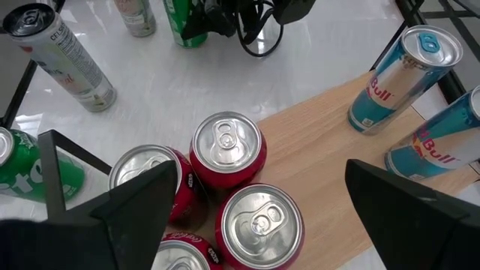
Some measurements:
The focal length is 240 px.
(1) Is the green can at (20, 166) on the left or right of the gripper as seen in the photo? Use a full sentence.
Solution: From the hand's current position, the green can at (20, 166) is to the left.
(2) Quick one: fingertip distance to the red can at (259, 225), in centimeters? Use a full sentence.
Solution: The red can at (259, 225) is located 7.5 cm from the end effector's fingertips.
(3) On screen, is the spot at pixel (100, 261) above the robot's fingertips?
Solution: No.
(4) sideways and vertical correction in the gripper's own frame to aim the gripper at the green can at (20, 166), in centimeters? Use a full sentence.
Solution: To line the gripper up with the green can at (20, 166) in its own frame, it should move 23.7 cm left and 6.3 cm down.
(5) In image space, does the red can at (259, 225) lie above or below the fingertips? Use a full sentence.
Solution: The red can at (259, 225) appears below the fingertips in the picture.
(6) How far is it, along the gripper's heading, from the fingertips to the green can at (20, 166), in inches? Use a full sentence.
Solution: The forward offset of the green can at (20, 166) from the gripper's fingertips along the approach axis is 4.9 in.
